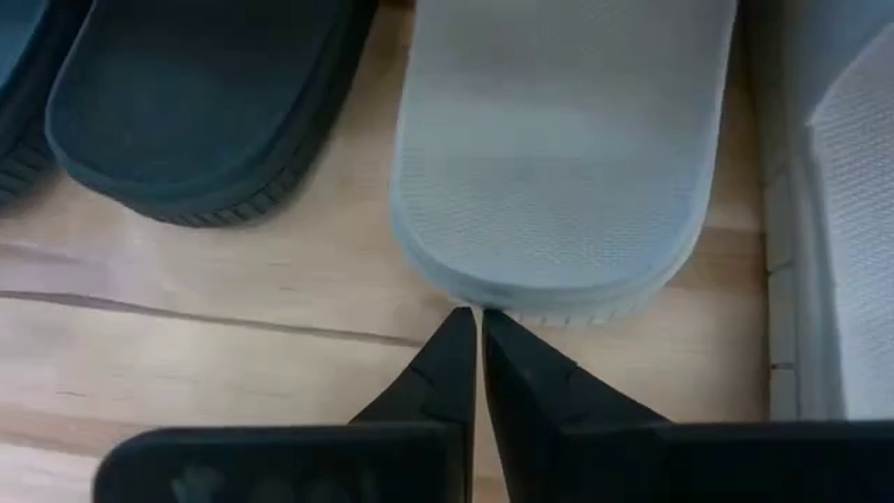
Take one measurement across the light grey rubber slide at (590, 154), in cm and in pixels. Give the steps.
Actual size ≈ 8.4 cm
Endpoints: (399, 128), (712, 172)
Apparent size = √((712 - 399)² + (172 - 128)²) = 316 px
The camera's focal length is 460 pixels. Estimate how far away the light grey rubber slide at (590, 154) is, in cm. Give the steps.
Distance from the camera = focal length × actual size / apparent size = 460 × 8.4 / 316 = 12.2 cm
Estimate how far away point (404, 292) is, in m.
0.140
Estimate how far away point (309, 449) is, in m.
0.035
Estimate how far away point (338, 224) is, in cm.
14.6
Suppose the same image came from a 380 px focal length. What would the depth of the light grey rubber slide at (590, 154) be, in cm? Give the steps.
Distance from the camera = focal length × actual size / apparent size = 380 × 8.4 / 316 = 10.1 cm
